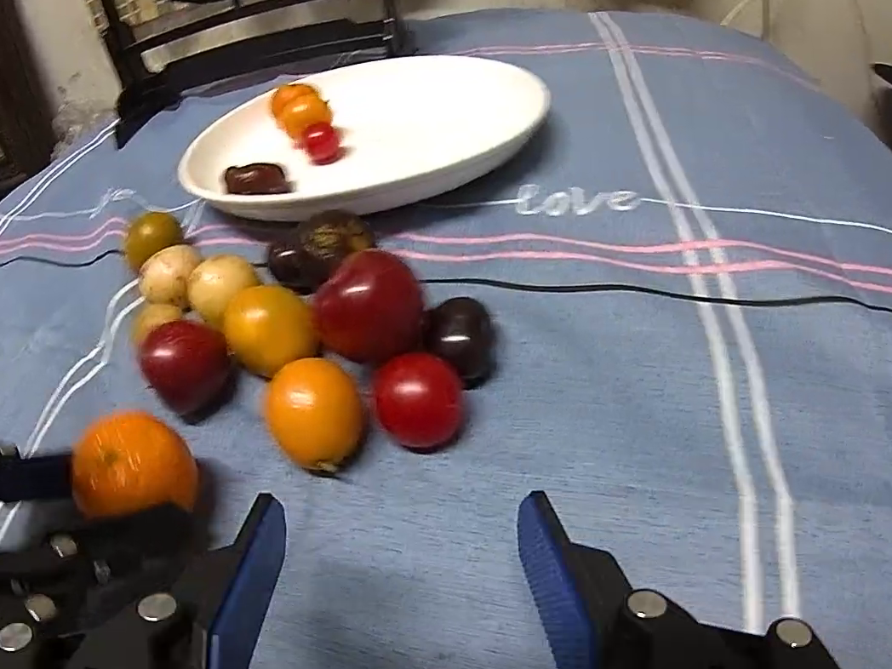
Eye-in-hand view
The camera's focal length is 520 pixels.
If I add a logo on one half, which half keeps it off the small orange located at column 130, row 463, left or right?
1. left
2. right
2
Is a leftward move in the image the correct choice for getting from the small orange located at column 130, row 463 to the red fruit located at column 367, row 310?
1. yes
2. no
2
